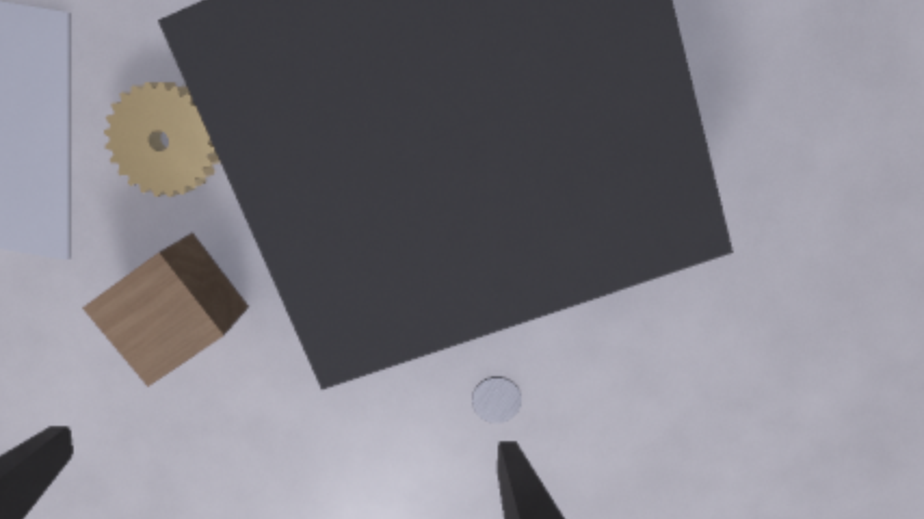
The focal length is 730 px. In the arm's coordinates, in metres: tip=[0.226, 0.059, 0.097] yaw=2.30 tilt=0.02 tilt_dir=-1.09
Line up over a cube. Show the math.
Cube: pixel (167, 310)
Where the gripper would land: (359, 273)
Gap right in the picture ≈ -0.078 m
Gap up in the picture ≈ -0.021 m
Picture right, in the arm's axes = (cos(yaw), sin(yaw)) = (cos(2.30), sin(2.30)) = (-0.666, 0.746)
Picture up, in the arm's axes = (-sin(yaw), cos(yaw)) = (-0.746, -0.666)
Move = gap right × picture right + gap up × picture up = -0.078 × (-0.666, 0.746) + (-0.021) × (-0.746, -0.666) = (0.068, -0.044) m
Goal = tip + move = (0.226, 0.059) + (0.068, -0.044) = (0.294, 0.015) m
Distance to move = √(0.068² + (-0.044)²) = 0.081 m
Already lined up (within 0.02 m)? 0.081 ≥ 0.02, so no
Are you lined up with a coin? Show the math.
Coin: pixel (496, 398)
Where the gripper would land: (359, 273)
Gap right in the picture ≈ 0.059 m
Gap up in the picture ≈ -0.071 m
Picture right, in the arm's axes = (cos(yaw), sin(yaw)) = (cos(2.30), sin(2.30)) = (-0.666, 0.746)
Picture up, in the arm's axes = (-sin(yaw), cos(yaw)) = (-0.746, -0.666)
Move = gap right × picture right + gap up × picture up = 0.059 × (-0.666, 0.746) + (-0.071) × (-0.746, -0.666) = (0.014, 0.091) m
Goal = tip + move = (0.226, 0.059) + (0.014, 0.091) = (0.240, 0.150) m
Distance to move = √(0.014² + 0.091²) = 0.092 m
Lined up (within 0.02 m)? 0.092 ≥ 0.02, so no
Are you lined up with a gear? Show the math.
Gear: pixel (146, 141)
Where the gripper would land: (359, 273)
Gap right in the picture ≈ -0.092 m
Gap up in the picture ≈ 0.042 m
Picture right, in the arm's axes = (cos(yaw), sin(yaw)) = (cos(2.30), sin(2.30)) = (-0.666, 0.746)
Picture up, in the arm's axes = (-sin(yaw), cos(yaw)) = (-0.746, -0.666)
Move = gap right × picture right + gap up × picture up = -0.092 × (-0.666, 0.746) + 0.042 × (-0.746, -0.666) = (0.030, -0.097) m
Goal = tip + move = (0.226, 0.059) + (0.030, -0.097) = (0.256, -0.038) m
Distance to move = √(0.030² + (-0.097)²) = 0.102 m
Lined up (within 0.02 m)? 0.102 ≥ 0.02, so no
